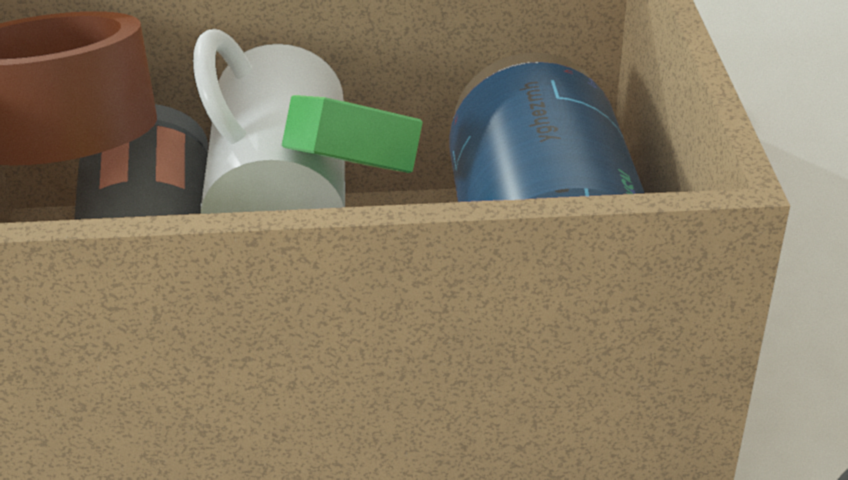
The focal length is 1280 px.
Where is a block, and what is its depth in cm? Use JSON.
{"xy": [351, 133], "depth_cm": 57.2}
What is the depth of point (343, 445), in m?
0.54
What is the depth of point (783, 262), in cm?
71.6
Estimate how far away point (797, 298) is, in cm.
69.2
